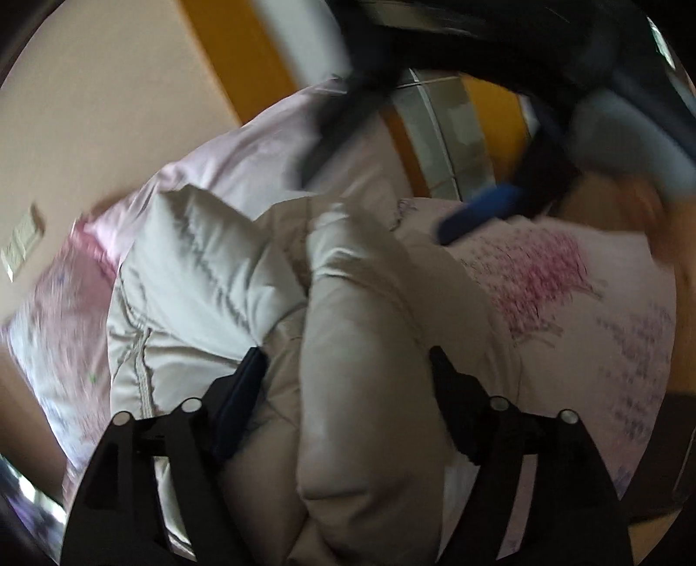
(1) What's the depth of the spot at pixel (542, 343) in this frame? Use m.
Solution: Estimated at 0.204 m.
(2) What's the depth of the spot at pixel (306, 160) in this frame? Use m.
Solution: Estimated at 0.090 m.
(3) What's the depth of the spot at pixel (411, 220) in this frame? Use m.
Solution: Estimated at 0.530 m.
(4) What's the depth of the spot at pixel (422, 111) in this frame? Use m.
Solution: Estimated at 1.059 m.
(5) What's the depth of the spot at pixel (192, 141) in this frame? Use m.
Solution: Estimated at 0.426 m.
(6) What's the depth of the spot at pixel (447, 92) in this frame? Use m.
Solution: Estimated at 1.096 m.
